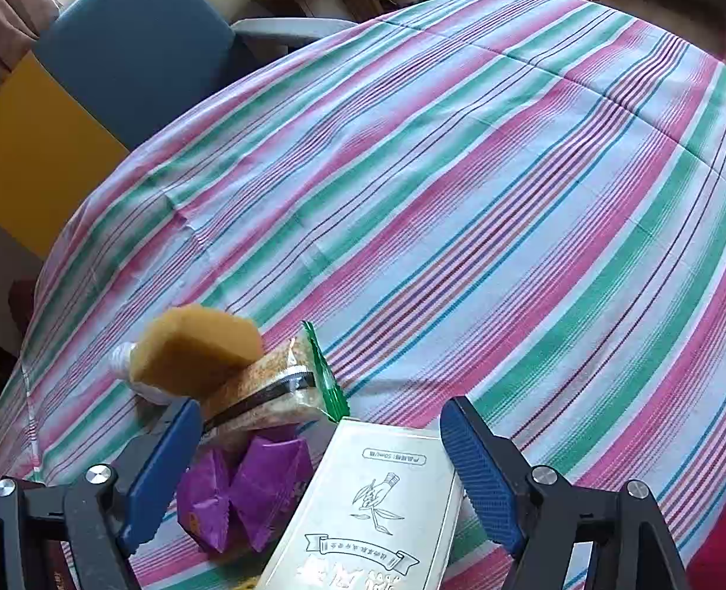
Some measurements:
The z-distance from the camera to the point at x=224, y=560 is 159 mm.
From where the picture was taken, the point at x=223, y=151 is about 331 mm away.
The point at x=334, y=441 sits 135 mm from the camera.
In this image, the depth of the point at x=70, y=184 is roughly 616 mm.
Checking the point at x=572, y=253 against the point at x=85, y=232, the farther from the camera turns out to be the point at x=85, y=232.
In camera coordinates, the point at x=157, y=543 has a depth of 176 mm.
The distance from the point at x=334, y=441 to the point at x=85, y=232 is 365 mm.
